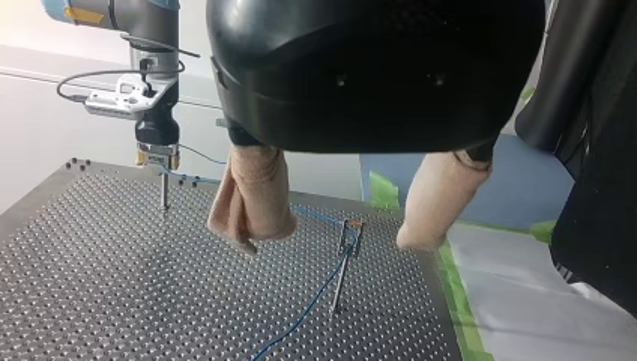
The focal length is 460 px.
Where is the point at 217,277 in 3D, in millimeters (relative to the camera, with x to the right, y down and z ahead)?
(-177, 137, 757)

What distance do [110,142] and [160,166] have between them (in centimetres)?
71.9

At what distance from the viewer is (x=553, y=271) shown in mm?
1003

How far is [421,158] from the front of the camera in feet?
4.482

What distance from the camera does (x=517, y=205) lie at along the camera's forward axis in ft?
4.021

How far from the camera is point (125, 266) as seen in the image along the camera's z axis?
0.742 meters

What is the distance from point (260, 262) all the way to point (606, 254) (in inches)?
27.46

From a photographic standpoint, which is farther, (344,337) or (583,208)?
(583,208)

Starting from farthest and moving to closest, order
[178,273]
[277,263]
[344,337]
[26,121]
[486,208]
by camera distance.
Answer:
[26,121]
[486,208]
[277,263]
[178,273]
[344,337]

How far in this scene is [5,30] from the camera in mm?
1477

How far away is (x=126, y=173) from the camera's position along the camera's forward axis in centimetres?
101.1

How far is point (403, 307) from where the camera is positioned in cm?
77.8

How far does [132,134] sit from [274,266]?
0.864 meters

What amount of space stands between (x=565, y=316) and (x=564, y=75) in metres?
0.850

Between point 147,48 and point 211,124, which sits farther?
point 211,124

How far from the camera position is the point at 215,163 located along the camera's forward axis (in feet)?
4.765

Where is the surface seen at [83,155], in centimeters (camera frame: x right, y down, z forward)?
(-76.0, -12.3, 145.0)
